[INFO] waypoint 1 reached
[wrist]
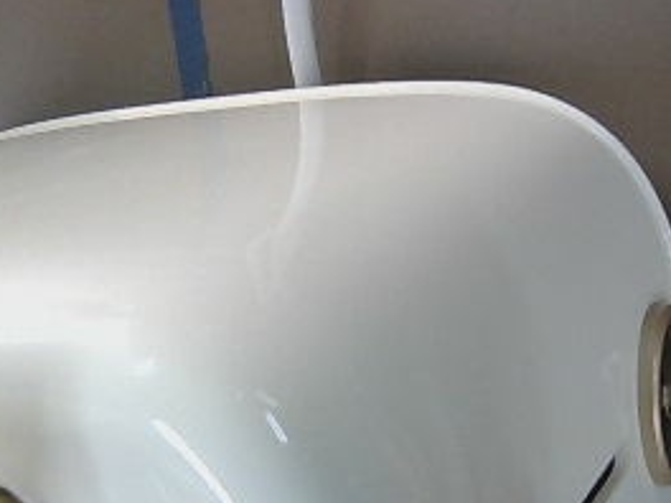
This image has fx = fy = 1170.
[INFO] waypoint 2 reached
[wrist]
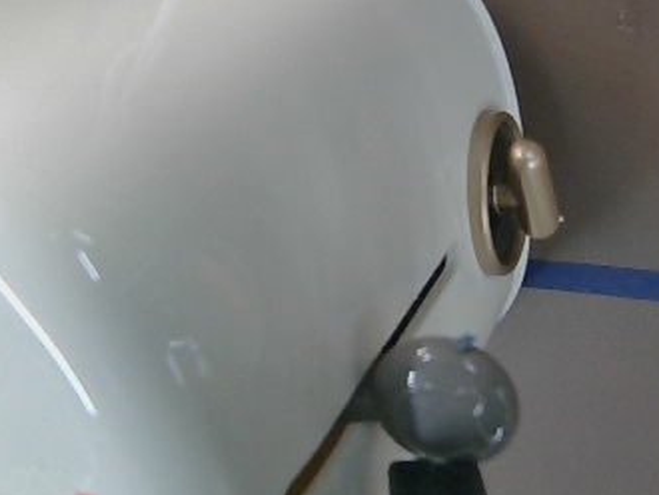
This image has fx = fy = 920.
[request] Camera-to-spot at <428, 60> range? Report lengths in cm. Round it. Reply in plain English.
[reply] Depth: 20 cm.
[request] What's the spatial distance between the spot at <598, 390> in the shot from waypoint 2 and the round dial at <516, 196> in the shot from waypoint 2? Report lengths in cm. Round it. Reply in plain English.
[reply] They're about 10 cm apart.
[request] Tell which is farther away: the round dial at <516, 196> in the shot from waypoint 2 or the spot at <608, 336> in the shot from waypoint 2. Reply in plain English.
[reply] The spot at <608, 336> in the shot from waypoint 2, it's more distant.
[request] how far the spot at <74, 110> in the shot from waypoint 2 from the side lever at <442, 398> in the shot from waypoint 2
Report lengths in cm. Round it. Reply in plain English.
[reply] Roughly 8 cm in a straight line.
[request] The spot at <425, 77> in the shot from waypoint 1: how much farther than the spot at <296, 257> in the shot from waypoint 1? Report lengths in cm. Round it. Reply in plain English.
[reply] The spot at <425, 77> in the shot from waypoint 1 is farther by 12 cm.
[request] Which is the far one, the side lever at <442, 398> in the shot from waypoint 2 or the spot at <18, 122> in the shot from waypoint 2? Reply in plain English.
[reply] It would be the side lever at <442, 398> in the shot from waypoint 2.
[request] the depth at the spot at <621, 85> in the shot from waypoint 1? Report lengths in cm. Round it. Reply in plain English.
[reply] Roughly 27 cm from the viewpoint.
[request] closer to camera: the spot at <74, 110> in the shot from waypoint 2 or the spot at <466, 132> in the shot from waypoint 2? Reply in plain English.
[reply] The spot at <74, 110> in the shot from waypoint 2 sits closer.
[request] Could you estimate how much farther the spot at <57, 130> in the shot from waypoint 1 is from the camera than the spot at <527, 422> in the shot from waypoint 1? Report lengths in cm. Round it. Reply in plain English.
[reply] The spot at <57, 130> in the shot from waypoint 1 is farther by 14 cm.
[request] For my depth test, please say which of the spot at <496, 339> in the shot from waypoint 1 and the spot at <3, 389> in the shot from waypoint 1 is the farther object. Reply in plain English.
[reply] Looks like the spot at <496, 339> in the shot from waypoint 1.
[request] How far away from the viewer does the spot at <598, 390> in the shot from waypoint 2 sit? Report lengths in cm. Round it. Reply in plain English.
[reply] About 29 cm from the camera.
